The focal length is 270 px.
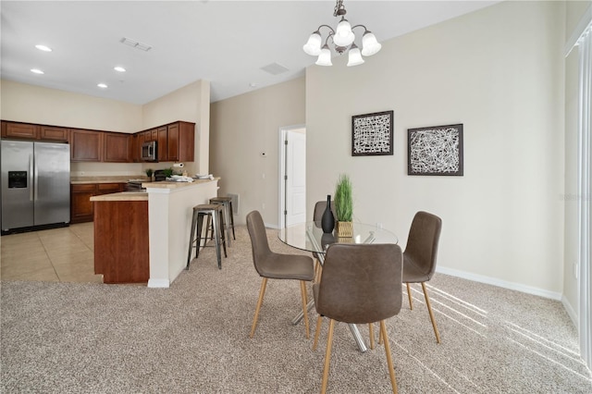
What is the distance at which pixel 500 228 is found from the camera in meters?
2.86

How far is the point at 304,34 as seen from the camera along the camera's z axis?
3.48m

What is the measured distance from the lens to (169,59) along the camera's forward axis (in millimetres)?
4250

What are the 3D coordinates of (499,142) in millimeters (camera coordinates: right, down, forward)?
(2124, -563, 2828)

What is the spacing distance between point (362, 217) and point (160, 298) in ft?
8.65

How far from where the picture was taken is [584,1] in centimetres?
207

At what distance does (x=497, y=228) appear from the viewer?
9.46ft

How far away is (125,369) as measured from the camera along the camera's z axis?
161 cm

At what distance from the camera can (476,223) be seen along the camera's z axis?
3008 mm

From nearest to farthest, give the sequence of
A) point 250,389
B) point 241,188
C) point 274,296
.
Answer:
point 250,389, point 274,296, point 241,188

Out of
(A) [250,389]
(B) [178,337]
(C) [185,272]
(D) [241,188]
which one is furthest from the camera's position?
(D) [241,188]

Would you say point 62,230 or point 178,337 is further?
point 62,230

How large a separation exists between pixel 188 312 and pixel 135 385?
816 mm

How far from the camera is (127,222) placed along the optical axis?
2844 mm

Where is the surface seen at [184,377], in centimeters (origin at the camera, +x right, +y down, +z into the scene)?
(-63, 103, 154)

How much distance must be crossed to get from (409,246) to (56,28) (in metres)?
4.82

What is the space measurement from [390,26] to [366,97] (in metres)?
0.85

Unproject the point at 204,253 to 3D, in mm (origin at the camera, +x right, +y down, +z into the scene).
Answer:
(-1335, 833, 3979)

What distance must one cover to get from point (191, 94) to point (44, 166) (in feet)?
10.6

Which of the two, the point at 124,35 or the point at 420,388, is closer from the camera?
the point at 420,388

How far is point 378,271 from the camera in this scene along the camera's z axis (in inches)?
50.2

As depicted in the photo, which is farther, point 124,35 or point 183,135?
point 183,135

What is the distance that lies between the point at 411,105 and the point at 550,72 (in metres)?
1.27
